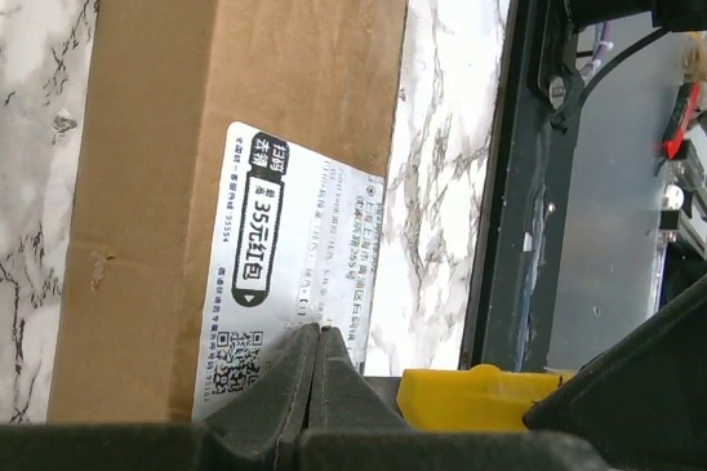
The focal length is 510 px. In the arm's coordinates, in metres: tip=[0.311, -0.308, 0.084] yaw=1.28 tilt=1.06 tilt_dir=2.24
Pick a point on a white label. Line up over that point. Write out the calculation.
White label: at (297, 236)
Where the gripper would land: (193, 312)
Offset right in the picture: about -0.006 m (measured parallel to the ground, though from here the point appears right of the landing spot)
Offset up in the picture: about 0.031 m
Picture right, in the arm's axes = (cos(yaw), sin(yaw)) = (cos(1.28), sin(1.28)) = (0.287, 0.958)
Picture up, in the arm's axes = (-sin(yaw), cos(yaw)) = (-0.958, 0.287)
Move = offset right * picture right + offset up * picture up = -0.006 * (0.287, 0.958) + 0.031 * (-0.958, 0.287) = (-0.031, 0.003) m
Goal = tip + move = (0.311, -0.308) + (-0.031, 0.003) = (0.280, -0.305) m
Distance to move = sqrt((-0.031)^2 + 0.003^2) = 0.031 m
Lined up before moving (within 0.02 m)? 0.031 >= 0.02, so no
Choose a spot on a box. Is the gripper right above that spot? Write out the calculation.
Box: at (222, 56)
Where the gripper would land: (193, 312)
Offset right in the picture: about -0.031 m (measured parallel to the ground, though from here the point appears right of the landing spot)
Offset up in the picture: about 0.074 m
Picture right, in the arm's axes = (cos(yaw), sin(yaw)) = (cos(1.28), sin(1.28)) = (0.287, 0.958)
Picture up, in the arm's axes = (-sin(yaw), cos(yaw)) = (-0.958, 0.287)
Move = offset right * picture right + offset up * picture up = -0.031 * (0.287, 0.958) + 0.074 * (-0.958, 0.287) = (-0.080, -0.008) m
Goal = tip + move = (0.311, -0.308) + (-0.080, -0.008) = (0.231, -0.316) m
Distance to move = sqrt((-0.080)^2 + (-0.008)^2) = 0.080 m
Lined up (within 0.02 m)? 0.080 >= 0.02, so no
